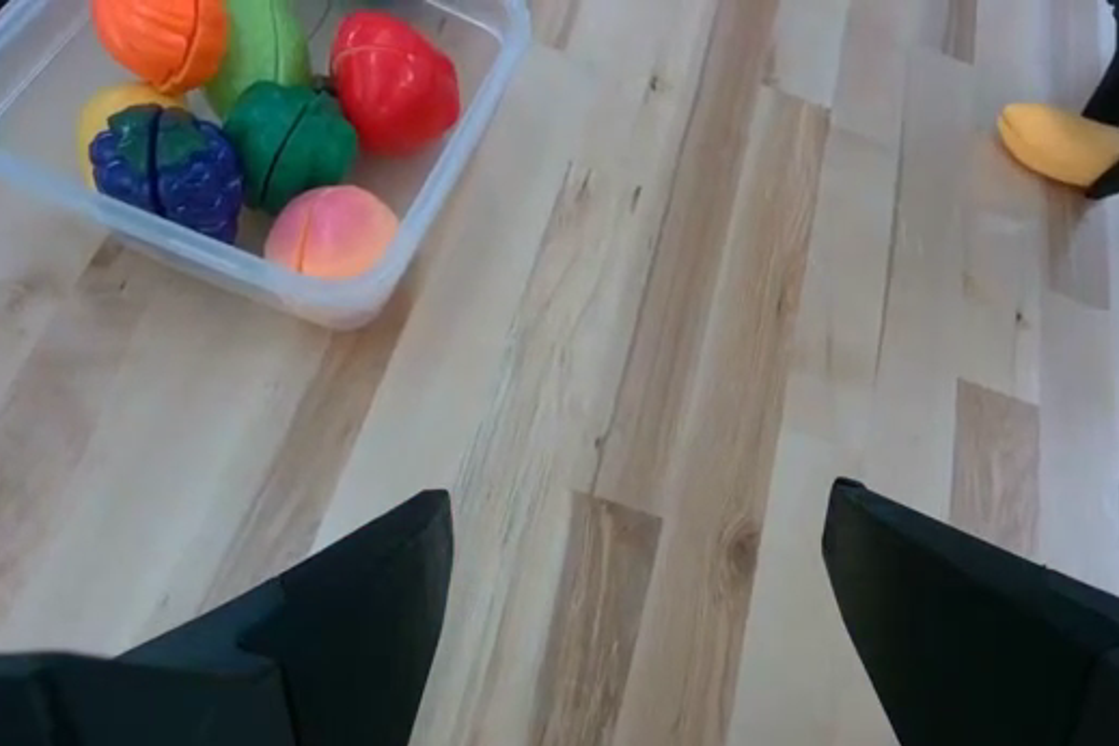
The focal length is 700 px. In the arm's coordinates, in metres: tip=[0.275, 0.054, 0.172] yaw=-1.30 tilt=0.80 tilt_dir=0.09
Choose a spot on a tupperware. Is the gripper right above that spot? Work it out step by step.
Tupperware: pixel (5, 98)
Going straight down, the gripper lands at: (510, 637)
Error right in the image ~ -0.196 m
Error up in the image ~ 0.173 m
Image right, in the arm's axes = (cos(yaw), sin(yaw)) = (cos(-1.30), sin(-1.30)) = (0.267, -0.964)
Image up, in the arm's axes = (-sin(yaw), cos(yaw)) = (0.964, 0.267)
Move = error right * image right + error up * image up = -0.196 * (0.267, -0.964) + 0.173 * (0.964, 0.267) = (0.114, 0.235) m
Target = tip + move = (0.275, 0.054) + (0.114, 0.235) = (0.389, 0.289) m
Length of the move = sqrt(0.114**2 + 0.235**2) = 0.261 m
Lined up (within 0.02 m)? 0.261 >= 0.02, so no
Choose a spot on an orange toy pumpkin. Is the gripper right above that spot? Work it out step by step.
Orange toy pumpkin: pixel (162, 35)
Going straight down, the gripper lands at: (510, 637)
Error right in the image ~ -0.147 m
Error up in the image ~ 0.201 m
Image right, in the arm's axes = (cos(yaw), sin(yaw)) = (cos(-1.30), sin(-1.30)) = (0.267, -0.964)
Image up, in the arm's axes = (-sin(yaw), cos(yaw)) = (0.964, 0.267)
Move = error right * image right + error up * image up = -0.147 * (0.267, -0.964) + 0.201 * (0.964, 0.267) = (0.155, 0.195) m
Target = tip + move = (0.275, 0.054) + (0.155, 0.195) = (0.430, 0.249) m
Length of the move = sqrt(0.155**2 + 0.195**2) = 0.249 m
Lined up (within 0.02 m)? 0.249 >= 0.02, so no
